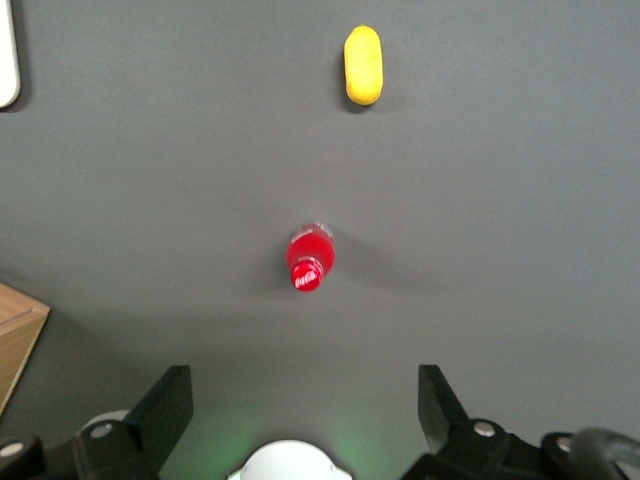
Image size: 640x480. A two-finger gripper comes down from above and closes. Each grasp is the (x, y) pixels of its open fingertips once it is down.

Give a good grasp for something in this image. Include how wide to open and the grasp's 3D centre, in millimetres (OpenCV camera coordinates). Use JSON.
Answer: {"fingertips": [[279, 252], [335, 276]], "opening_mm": 58, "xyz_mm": [-16, 23, 369]}

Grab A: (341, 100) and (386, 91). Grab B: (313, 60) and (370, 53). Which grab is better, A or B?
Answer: A

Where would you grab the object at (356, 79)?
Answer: [[336, 69], [387, 67]]

